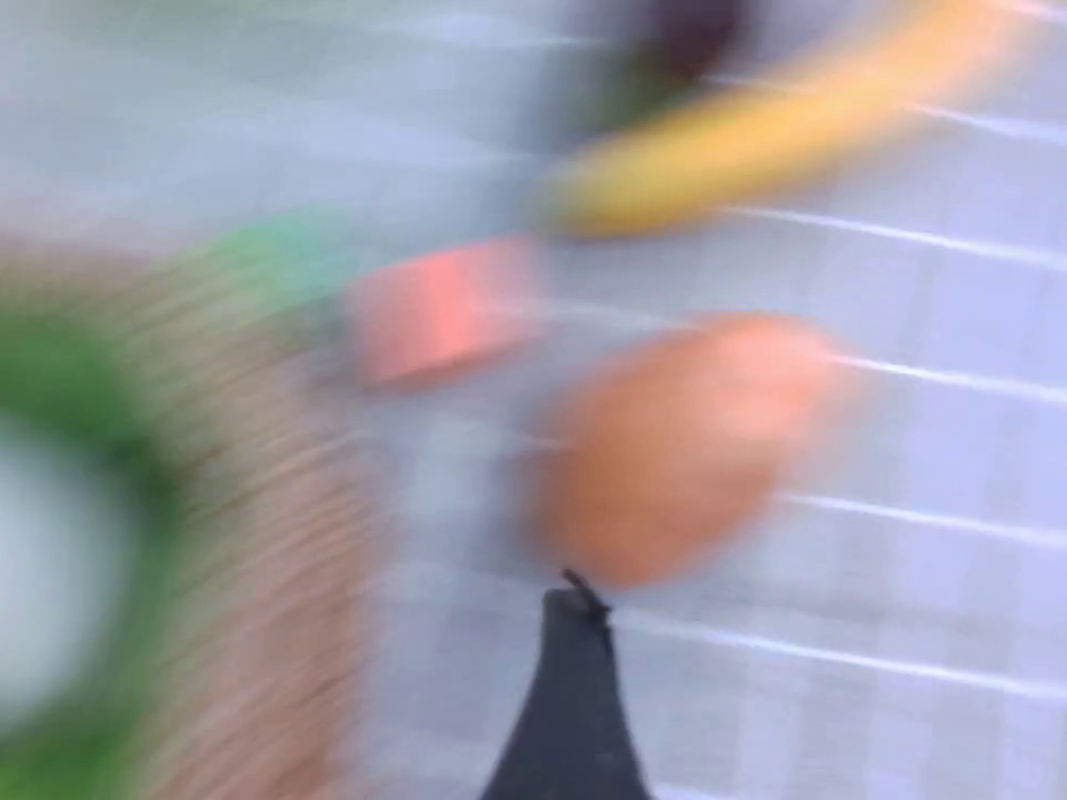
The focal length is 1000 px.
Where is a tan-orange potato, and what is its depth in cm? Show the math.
Position in the image: (675, 446)
Edges: (626, 356), (752, 524)
Span in pixels = √((752 − 626)² + (524 − 356)²) = 210 px
Actual span ≈ 5.8 cm
Depth = focal length × actual span ÷ span in pixels = 1000 × 5.8 ÷ 210 = 27.6 cm
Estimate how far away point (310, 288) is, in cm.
35.7
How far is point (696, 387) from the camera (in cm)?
26.9
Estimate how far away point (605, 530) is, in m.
0.280
